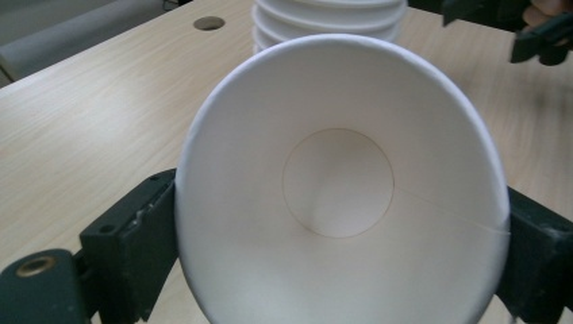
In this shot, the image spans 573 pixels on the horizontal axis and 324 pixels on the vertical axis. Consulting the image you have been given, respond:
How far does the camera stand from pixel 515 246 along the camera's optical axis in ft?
0.218

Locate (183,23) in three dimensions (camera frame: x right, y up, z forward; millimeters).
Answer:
(-163, 218, 458)

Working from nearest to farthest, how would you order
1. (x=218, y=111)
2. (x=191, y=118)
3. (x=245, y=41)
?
(x=218, y=111) < (x=191, y=118) < (x=245, y=41)

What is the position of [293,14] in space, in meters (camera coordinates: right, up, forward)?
(0.004, 0.073, 0.144)

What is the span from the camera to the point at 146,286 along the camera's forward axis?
6.8cm

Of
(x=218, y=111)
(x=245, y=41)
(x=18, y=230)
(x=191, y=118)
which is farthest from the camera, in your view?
(x=245, y=41)

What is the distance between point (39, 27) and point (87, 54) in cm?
113.6

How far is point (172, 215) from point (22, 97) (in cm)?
38.0

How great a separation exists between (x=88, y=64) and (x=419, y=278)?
1.477 feet

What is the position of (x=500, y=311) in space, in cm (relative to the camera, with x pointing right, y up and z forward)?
(14.6, -10.2, 19.9)

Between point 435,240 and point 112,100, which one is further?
point 112,100

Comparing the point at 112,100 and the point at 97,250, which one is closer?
the point at 97,250

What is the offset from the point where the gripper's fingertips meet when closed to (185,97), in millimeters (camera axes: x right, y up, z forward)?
(-126, 82, 225)

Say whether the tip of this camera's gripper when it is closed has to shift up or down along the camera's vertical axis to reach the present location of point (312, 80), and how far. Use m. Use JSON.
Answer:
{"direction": "up", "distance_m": 0.031}

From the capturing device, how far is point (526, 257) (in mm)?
64

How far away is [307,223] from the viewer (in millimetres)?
109

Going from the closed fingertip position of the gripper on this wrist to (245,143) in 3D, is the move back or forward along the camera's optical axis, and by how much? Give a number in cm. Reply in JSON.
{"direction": "back", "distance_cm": 2.3}

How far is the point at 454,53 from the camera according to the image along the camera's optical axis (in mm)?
416

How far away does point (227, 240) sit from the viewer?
0.296 feet

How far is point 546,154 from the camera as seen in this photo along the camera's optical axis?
29.3 centimetres

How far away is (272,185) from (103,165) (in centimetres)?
23.6

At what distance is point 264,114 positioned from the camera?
89mm

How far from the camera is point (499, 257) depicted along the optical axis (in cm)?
6.8

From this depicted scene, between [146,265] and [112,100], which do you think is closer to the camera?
[146,265]

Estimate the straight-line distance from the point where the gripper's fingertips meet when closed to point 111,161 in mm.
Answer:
238

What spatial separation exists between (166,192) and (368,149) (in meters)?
0.065

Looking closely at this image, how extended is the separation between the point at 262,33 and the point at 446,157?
123 mm
